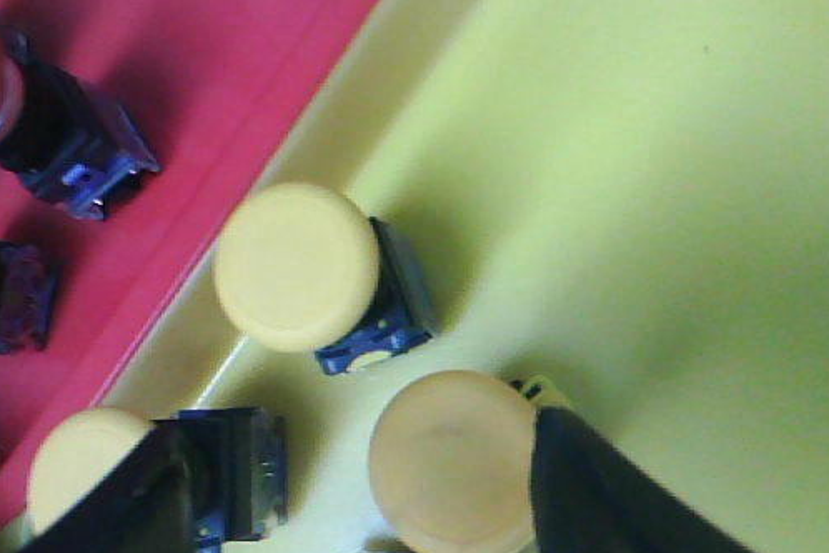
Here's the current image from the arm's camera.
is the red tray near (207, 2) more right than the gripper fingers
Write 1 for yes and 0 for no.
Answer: 0
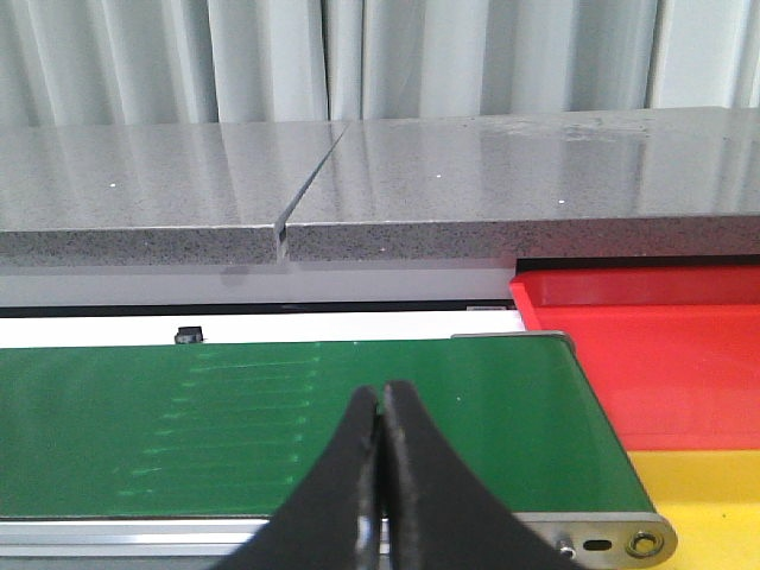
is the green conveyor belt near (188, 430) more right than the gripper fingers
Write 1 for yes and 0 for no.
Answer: 0
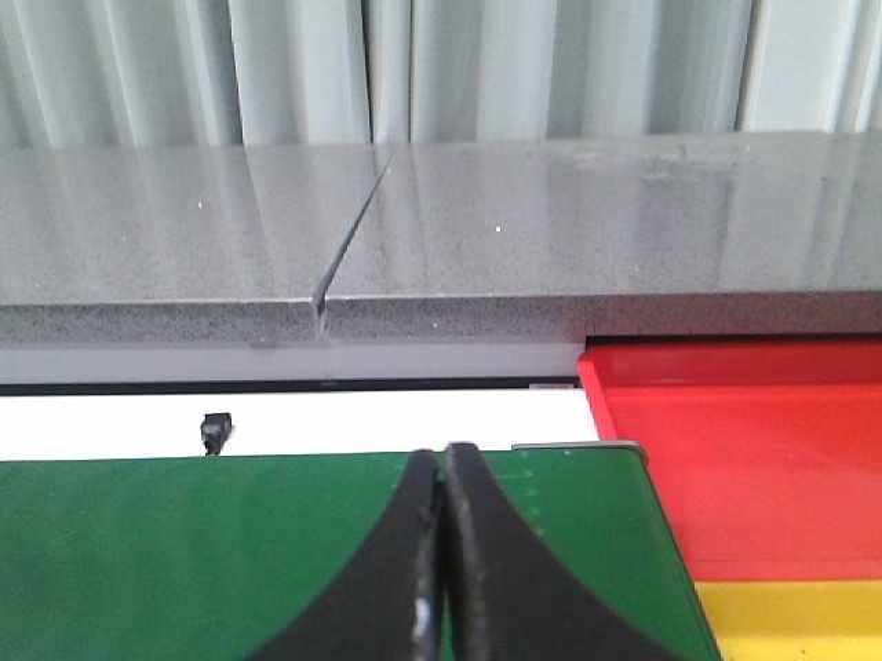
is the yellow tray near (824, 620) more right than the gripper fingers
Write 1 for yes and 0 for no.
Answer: 1
